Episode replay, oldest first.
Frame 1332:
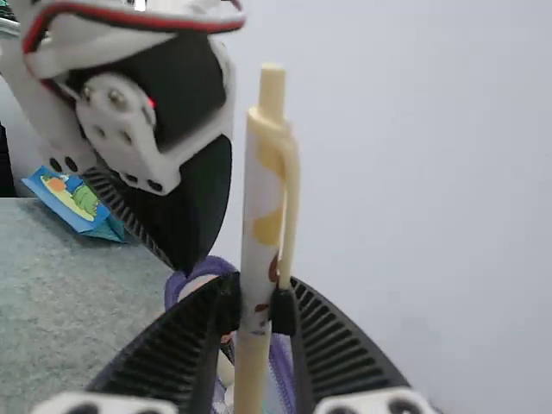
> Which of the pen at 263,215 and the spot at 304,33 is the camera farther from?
spot at 304,33
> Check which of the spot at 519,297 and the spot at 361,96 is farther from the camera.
spot at 361,96
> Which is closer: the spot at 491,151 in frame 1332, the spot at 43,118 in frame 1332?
spot at 43,118 in frame 1332
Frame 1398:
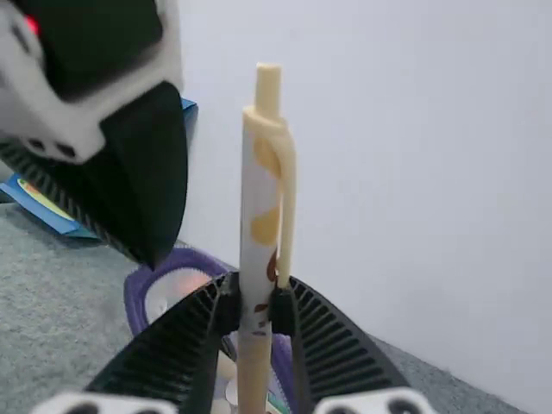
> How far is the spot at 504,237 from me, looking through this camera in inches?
16.0
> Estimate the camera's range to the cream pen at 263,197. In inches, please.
4.3
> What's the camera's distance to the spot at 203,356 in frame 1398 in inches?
3.6
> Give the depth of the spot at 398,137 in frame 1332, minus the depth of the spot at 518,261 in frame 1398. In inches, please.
3.3
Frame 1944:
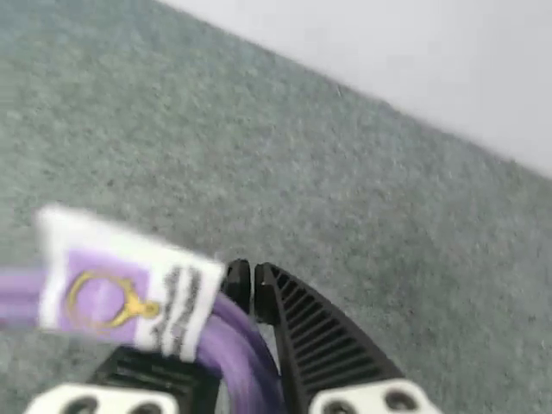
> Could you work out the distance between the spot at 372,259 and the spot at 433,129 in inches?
5.9
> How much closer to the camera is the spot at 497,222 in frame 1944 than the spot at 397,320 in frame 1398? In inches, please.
4.9
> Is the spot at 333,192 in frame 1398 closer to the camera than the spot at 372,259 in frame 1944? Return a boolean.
false
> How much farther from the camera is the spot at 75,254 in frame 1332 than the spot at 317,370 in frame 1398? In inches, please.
16.8
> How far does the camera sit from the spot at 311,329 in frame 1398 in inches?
3.9
